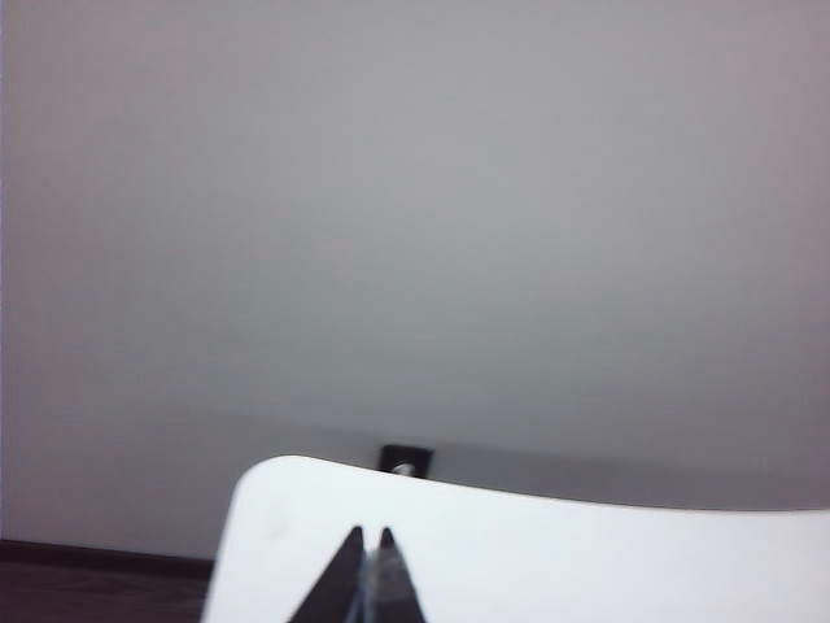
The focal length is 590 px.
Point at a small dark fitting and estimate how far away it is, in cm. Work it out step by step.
Position in the image: (405, 458)
Edge pixels: (378, 455), (429, 464)
Size in the image = √((429 - 378)² + (464 - 455)²) = 52 px
Real size ≈ 9.3 cm
Depth = focal length × real size / size in the image = 590 × 9.3 / 52 = 105.5 cm
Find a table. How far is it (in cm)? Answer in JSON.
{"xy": [582, 558], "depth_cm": 53.2}
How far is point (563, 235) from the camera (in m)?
0.820
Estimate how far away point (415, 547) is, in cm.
51.1
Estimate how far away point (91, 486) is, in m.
1.106
